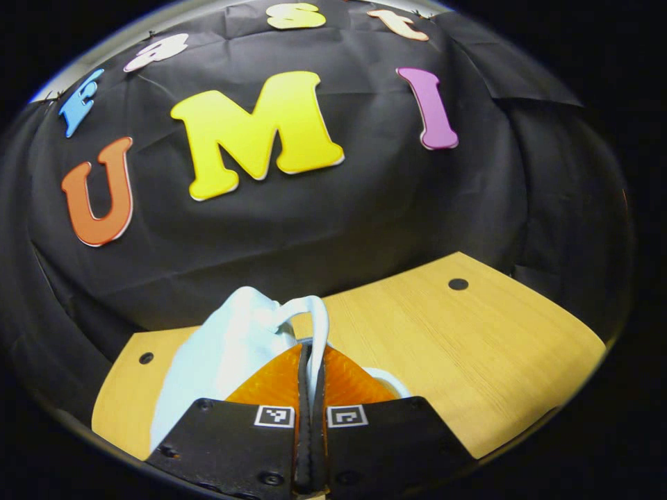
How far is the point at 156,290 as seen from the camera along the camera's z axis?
0.424 metres

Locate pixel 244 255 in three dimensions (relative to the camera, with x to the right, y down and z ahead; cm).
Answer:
(-19.7, 1.4, 46.3)

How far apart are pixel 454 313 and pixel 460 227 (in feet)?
1.101

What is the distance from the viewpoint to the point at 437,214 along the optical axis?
56.6cm

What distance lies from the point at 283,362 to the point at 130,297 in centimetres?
60.3

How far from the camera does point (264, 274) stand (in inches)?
19.29

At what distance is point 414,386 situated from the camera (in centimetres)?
26.5

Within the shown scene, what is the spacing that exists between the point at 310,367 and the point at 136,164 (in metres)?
0.584

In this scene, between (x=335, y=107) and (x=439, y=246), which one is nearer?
(x=335, y=107)

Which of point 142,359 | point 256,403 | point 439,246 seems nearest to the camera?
point 256,403

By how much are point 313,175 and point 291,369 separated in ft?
1.409

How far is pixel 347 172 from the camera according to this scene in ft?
1.523

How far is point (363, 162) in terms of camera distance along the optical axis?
464 millimetres

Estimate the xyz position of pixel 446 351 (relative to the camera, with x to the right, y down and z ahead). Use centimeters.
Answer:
(20.1, 19.8, 31.4)

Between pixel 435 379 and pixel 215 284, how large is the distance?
50.4 centimetres

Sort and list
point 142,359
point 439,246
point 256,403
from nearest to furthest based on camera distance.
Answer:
point 256,403, point 142,359, point 439,246

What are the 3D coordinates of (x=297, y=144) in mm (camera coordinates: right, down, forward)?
(-72, -252, 415)

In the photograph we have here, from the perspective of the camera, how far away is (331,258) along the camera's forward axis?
0.521 m

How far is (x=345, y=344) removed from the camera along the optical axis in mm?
385

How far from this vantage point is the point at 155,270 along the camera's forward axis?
16.22 inches

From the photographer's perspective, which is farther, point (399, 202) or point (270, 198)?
point (399, 202)

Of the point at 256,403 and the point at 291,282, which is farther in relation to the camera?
the point at 291,282

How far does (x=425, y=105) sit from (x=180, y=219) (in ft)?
2.255
